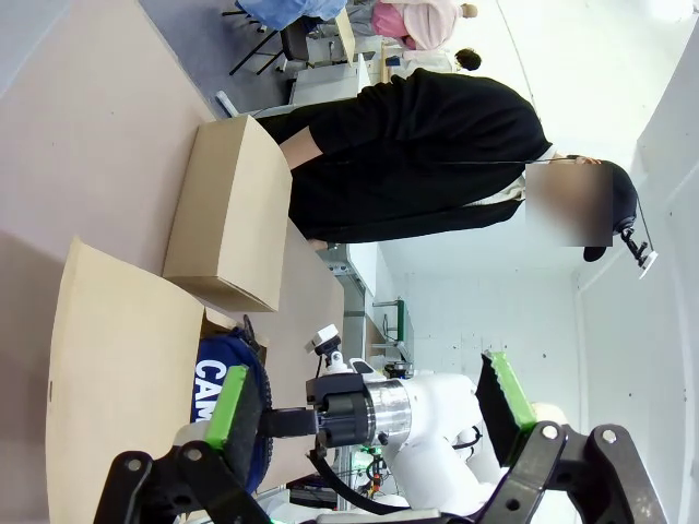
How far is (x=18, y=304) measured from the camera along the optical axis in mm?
259

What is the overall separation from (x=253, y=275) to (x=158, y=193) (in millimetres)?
166

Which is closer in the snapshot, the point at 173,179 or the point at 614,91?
the point at 173,179

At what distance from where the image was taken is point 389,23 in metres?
2.166

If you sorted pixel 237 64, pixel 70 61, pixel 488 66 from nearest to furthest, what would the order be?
pixel 70 61, pixel 237 64, pixel 488 66

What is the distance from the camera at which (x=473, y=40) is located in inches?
94.74

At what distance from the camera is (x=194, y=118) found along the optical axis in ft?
1.721

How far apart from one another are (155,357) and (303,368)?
638 mm

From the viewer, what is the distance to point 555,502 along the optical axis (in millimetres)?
2537

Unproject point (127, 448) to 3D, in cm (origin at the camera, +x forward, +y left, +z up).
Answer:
(26.5, 18.1, -14.8)

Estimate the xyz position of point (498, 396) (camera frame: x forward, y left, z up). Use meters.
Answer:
(0.117, -0.048, -0.042)

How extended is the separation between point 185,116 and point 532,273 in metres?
3.856

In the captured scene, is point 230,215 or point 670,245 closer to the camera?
point 230,215

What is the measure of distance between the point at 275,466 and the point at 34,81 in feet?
2.566

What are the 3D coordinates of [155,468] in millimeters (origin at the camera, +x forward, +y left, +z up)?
(85, 50, -52)

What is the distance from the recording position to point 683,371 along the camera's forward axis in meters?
1.942

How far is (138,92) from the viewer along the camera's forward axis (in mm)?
408

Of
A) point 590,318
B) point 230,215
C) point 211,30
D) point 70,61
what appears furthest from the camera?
point 590,318

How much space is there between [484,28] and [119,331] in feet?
9.506

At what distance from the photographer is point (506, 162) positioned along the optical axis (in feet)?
2.530

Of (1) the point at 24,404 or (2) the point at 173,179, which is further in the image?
(2) the point at 173,179

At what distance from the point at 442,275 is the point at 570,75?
2.279 metres

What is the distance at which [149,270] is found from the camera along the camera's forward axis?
439 millimetres
